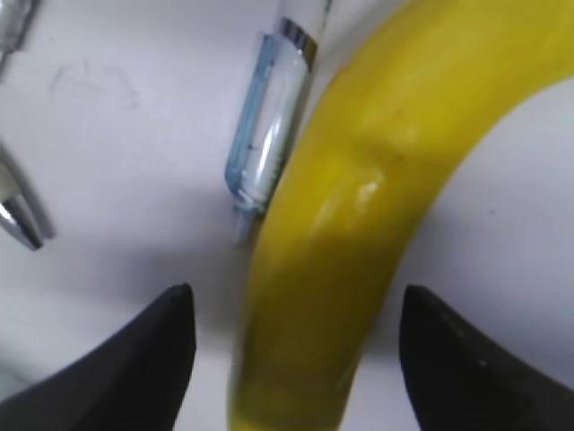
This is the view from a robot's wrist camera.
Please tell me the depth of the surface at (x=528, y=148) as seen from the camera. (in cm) 13.5 cm
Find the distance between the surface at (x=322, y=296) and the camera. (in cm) 10.4 cm
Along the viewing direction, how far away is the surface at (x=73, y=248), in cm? 13.7 cm
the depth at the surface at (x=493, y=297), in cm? 14.8 cm
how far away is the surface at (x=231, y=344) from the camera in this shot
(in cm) 14.8 cm
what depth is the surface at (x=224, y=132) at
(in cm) 13.0 cm
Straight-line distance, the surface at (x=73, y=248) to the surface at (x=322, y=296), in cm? 8.2 cm
